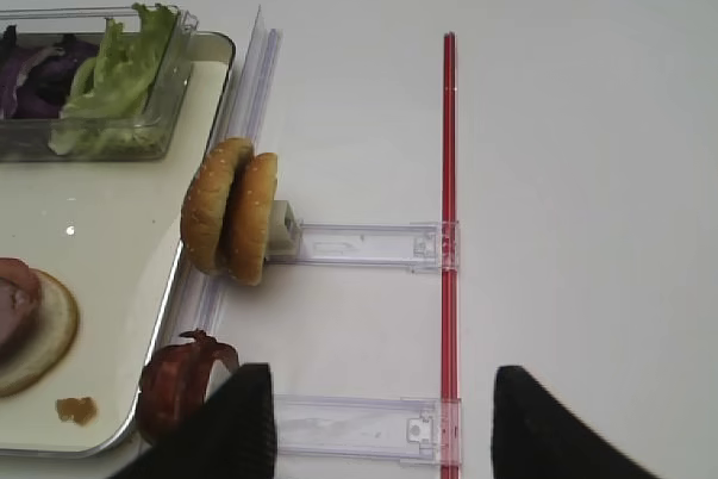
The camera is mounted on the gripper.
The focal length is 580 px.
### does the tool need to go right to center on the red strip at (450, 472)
yes

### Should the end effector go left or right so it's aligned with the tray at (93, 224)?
left

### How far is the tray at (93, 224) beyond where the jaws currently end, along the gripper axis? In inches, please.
around 12.4 in

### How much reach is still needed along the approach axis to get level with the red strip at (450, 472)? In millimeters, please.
around 165 mm

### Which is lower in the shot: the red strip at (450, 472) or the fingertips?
the red strip at (450, 472)

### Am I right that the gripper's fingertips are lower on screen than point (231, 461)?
no

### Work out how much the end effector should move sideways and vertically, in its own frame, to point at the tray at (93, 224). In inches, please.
left 8.5 in; down 2.8 in

